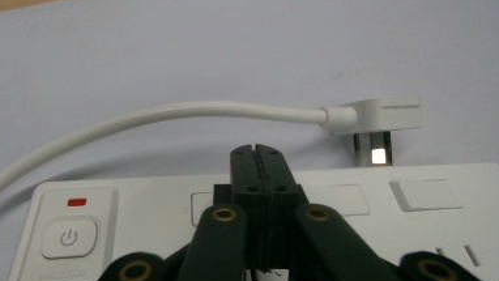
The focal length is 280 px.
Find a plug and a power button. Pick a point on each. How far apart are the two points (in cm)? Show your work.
Plug: pixel (384, 115), depth ≈ 13.7 cm
Power button: pixel (71, 234), depth ≈ 10.1 cm
Offset across the image ≈ 14.1 cm
Depth offset = 13.7 - 10.1 = 3.6 cm
Total distance = sqrt(offset across the image^2 + depth offset^2) = sqrt(14.1^2 + 3.6^2) = 14.6 cm
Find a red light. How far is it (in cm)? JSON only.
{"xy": [75, 201], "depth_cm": 10.8}
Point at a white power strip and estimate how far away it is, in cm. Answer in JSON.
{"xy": [423, 208], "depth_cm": 12.1}
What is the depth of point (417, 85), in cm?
20.5
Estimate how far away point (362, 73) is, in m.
0.207
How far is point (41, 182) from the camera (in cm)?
14.0
